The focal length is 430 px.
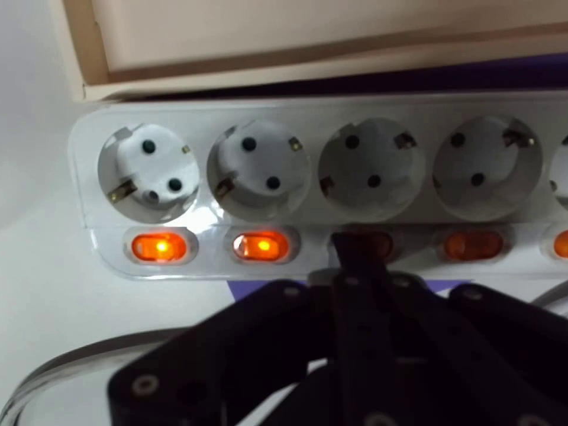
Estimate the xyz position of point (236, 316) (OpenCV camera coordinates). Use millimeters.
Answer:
(-12, 26, 108)

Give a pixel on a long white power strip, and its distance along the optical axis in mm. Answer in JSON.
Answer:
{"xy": [313, 207], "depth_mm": 170}

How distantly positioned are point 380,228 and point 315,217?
2.6cm

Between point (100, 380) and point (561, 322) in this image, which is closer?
point (561, 322)

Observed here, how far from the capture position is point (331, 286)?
0.13 m

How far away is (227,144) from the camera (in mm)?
173

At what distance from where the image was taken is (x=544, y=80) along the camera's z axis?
0.586ft

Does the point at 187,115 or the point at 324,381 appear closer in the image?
the point at 324,381

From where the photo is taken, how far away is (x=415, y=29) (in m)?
0.18

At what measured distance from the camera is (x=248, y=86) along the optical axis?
0.569ft

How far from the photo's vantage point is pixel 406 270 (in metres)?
0.18

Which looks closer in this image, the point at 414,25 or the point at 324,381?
the point at 324,381

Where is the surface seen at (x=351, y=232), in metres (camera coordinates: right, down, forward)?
(0.026, 0.007, 0.170)

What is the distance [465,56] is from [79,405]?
262 millimetres

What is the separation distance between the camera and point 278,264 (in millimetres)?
178

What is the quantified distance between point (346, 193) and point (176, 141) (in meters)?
0.07

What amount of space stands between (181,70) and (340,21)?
70 millimetres

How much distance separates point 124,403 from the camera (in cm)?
7.8

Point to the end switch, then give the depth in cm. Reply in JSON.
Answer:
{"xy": [159, 246], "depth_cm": 17.4}
